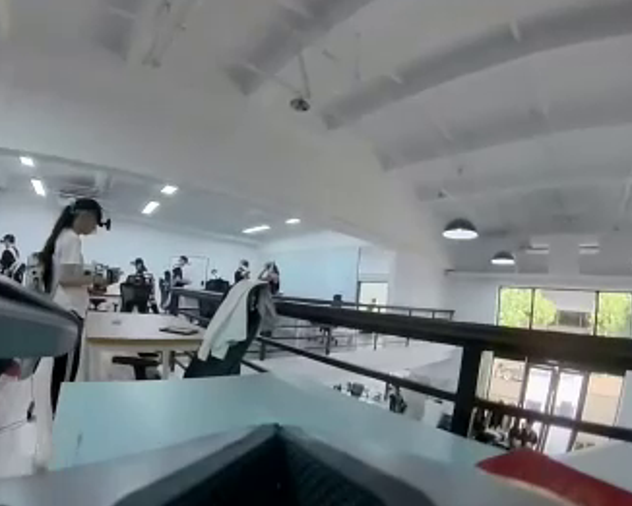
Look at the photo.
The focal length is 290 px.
the point at (121, 169) distance from the point at (291, 386) (m): 2.7
camera range to the point at (291, 386) (m): 0.9
the point at (410, 355) compared to the point at (462, 456), nearer: point at (462, 456)
